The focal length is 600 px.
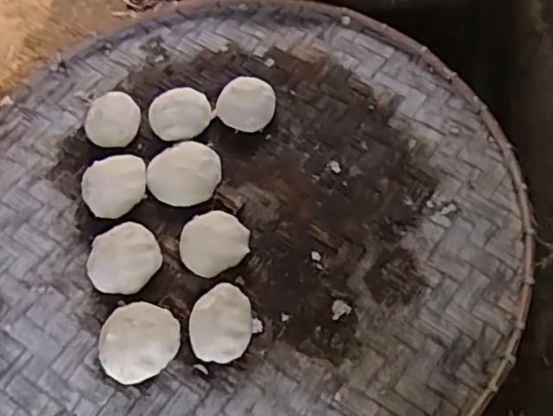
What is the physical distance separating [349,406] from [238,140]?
0.38 m

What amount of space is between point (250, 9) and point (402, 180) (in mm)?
359

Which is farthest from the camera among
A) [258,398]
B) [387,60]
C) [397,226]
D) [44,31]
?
[44,31]

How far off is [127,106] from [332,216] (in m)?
0.32

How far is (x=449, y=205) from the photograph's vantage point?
0.76 m

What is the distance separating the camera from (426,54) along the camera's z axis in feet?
2.82

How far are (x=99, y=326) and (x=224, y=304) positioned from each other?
0.16 metres

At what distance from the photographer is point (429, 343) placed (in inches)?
26.92

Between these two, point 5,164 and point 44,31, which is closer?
point 5,164

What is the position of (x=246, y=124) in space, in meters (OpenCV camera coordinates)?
(-0.041, -0.113, 0.822)

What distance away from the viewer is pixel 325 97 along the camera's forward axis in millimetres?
853

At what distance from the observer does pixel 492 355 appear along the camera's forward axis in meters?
0.68

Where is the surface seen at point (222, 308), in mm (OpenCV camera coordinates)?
(-59, 110, 660)

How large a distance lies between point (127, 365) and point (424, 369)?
32.7 cm

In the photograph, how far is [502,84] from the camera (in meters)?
1.07

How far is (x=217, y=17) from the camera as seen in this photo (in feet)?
3.01

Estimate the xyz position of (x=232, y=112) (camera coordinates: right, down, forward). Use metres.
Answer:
(-0.060, -0.130, 0.826)

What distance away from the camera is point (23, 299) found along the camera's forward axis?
72.5 cm

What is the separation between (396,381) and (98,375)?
33.1 cm

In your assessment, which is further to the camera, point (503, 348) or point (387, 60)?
point (387, 60)

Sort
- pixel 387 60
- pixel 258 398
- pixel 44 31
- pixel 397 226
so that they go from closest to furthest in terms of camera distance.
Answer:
pixel 258 398 < pixel 397 226 < pixel 387 60 < pixel 44 31

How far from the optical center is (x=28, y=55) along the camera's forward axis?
1.79 meters

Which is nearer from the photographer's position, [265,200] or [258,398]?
[258,398]
